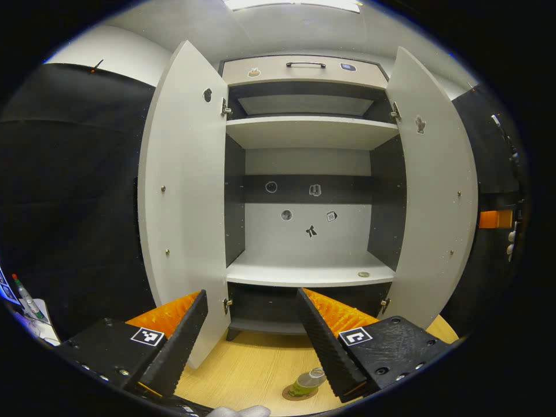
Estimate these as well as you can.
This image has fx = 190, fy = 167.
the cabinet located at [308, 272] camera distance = 47.8 centimetres.
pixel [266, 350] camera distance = 45.0 centimetres.
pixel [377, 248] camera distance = 56.3 centimetres.
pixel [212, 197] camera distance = 35.8 centimetres.
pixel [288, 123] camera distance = 40.8 centimetres.
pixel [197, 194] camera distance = 30.0 centimetres.
